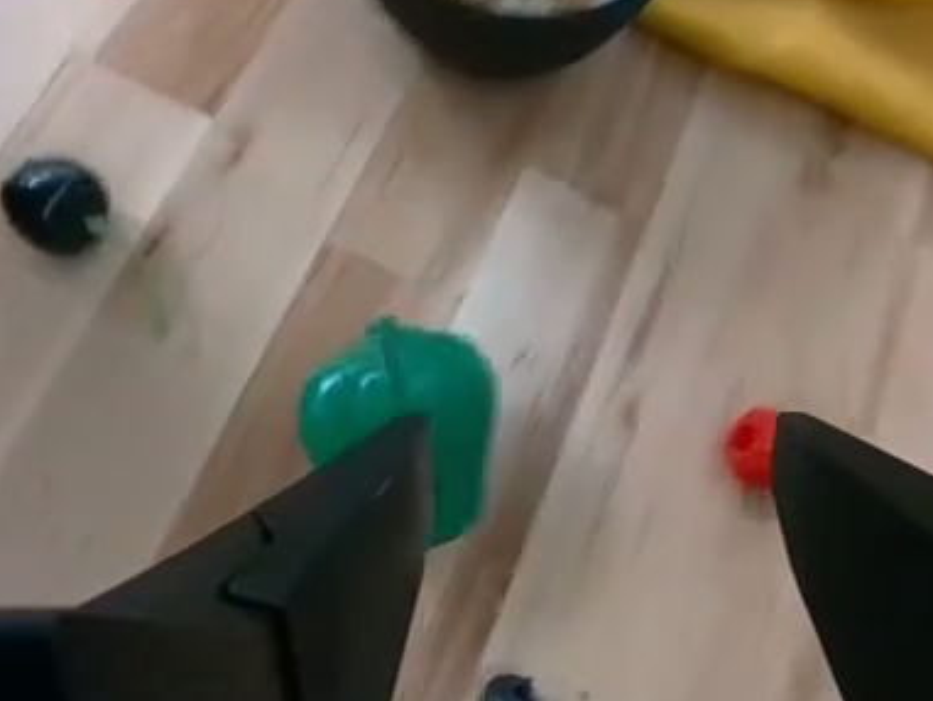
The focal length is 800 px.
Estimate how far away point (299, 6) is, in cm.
24.8
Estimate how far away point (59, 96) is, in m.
0.22
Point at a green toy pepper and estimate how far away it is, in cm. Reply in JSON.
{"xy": [412, 371], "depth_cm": 18.4}
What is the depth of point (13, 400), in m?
0.20
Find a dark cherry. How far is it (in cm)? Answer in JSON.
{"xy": [55, 189], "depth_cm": 19.7}
